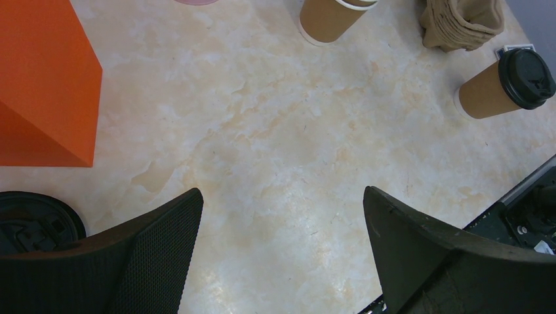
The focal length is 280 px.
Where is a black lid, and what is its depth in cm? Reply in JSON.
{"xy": [524, 72], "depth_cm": 38.6}
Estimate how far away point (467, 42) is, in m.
0.435
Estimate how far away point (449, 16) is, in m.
0.413
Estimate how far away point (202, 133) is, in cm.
32.6
